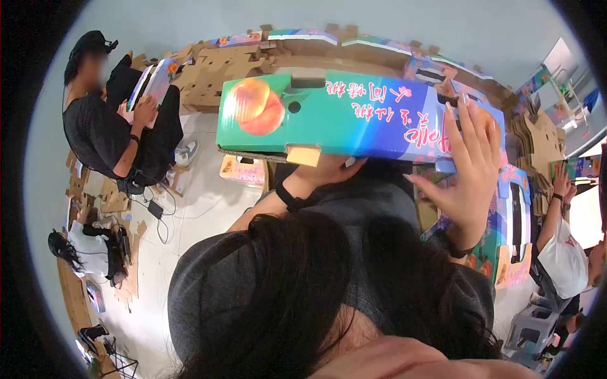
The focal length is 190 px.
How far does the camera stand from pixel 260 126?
204 millimetres

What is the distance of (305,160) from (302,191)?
0.570 ft

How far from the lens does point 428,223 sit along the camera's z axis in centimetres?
47.5

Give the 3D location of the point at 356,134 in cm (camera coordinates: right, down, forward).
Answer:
(4.0, -5.6, 19.8)

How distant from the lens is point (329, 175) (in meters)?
0.37

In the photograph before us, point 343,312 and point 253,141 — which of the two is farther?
point 253,141

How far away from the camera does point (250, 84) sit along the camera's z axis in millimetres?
199

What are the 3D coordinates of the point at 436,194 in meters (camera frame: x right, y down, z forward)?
(0.154, 0.010, 0.222)

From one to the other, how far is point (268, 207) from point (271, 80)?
24.7cm

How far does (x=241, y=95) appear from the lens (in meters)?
0.20

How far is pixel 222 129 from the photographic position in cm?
20.9

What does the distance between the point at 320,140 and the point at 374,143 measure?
0.190 ft

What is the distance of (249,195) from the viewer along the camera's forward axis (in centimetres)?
98.9

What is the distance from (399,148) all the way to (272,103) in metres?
0.15

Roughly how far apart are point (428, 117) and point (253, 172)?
0.75m

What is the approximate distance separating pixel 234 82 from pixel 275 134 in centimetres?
9.4

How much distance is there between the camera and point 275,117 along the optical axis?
201 mm

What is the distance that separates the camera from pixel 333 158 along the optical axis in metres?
0.36

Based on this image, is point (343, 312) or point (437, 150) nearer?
point (343, 312)

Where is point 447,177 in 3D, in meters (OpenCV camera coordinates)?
(0.161, -0.013, 0.205)
